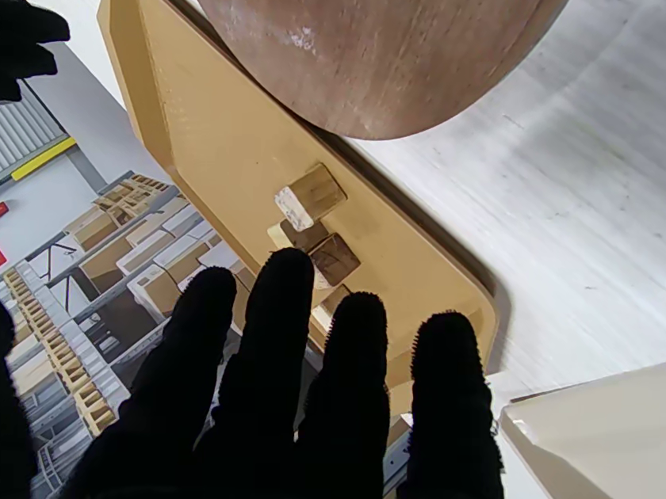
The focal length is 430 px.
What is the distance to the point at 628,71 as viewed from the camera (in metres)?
0.15

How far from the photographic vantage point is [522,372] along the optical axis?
0.881ft

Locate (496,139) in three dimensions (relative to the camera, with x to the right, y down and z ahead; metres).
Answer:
(0.064, -0.045, 0.187)

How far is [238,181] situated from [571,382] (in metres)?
0.27

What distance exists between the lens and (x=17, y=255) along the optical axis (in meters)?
0.48

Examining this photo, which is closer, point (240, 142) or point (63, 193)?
point (240, 142)

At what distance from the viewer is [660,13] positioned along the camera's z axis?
0.13m

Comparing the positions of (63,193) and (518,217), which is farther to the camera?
(63,193)

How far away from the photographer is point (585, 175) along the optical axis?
0.17m

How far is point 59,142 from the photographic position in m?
0.53

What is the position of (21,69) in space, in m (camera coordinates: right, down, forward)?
(-0.138, -0.081, 0.173)

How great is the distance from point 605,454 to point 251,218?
294 millimetres

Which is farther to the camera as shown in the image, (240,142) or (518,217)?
(240,142)

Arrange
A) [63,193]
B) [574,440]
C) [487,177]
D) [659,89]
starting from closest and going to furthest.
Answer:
[659,89] → [487,177] → [574,440] → [63,193]

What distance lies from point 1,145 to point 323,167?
501 millimetres

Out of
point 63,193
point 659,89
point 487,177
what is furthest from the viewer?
point 63,193

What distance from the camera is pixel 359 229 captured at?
0.914ft

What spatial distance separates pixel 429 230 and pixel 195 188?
0.30 meters

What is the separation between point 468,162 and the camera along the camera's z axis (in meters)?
0.20

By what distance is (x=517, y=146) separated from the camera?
0.600 feet

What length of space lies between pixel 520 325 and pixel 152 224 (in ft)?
1.49

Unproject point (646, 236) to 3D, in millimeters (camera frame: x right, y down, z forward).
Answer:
(109, -5, 171)

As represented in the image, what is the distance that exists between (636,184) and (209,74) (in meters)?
0.25
